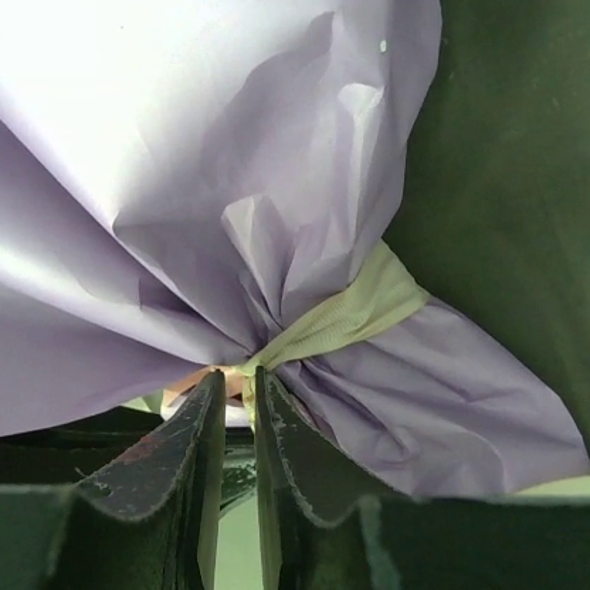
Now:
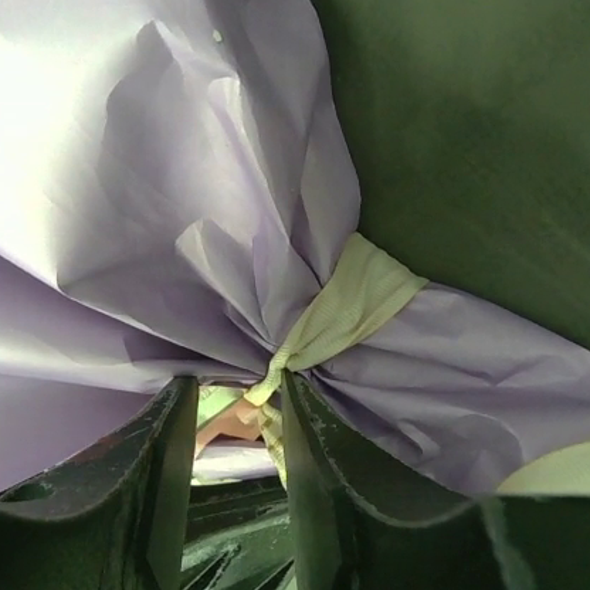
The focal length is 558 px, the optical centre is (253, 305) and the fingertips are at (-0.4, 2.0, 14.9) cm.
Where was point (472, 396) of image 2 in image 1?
[448, 410]
